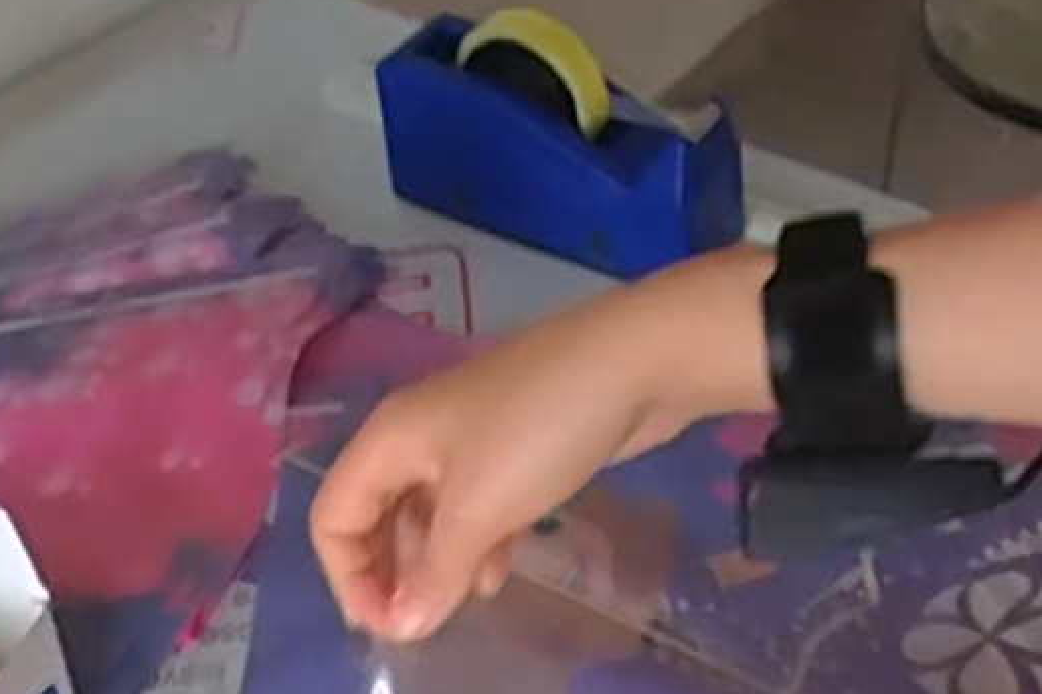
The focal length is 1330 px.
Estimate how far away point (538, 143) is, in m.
0.716
